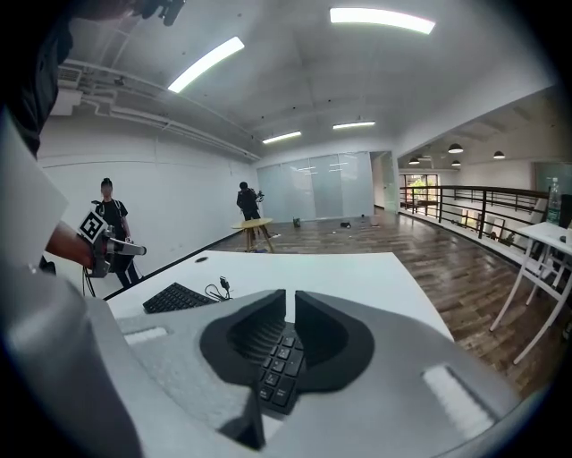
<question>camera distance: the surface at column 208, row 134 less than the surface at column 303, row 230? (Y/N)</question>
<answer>Y</answer>
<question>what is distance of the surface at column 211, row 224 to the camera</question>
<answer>3.33 meters, roughly.</answer>
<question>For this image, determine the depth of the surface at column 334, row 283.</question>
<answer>0.31 meters or so.</answer>
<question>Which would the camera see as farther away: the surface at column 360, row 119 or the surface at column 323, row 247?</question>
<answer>The surface at column 360, row 119 is the farther one.</answer>
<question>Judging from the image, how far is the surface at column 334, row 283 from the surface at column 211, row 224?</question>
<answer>I get 3.77 meters.</answer>
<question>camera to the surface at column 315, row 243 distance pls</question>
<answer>Its depth is about 2.68 meters.</answer>
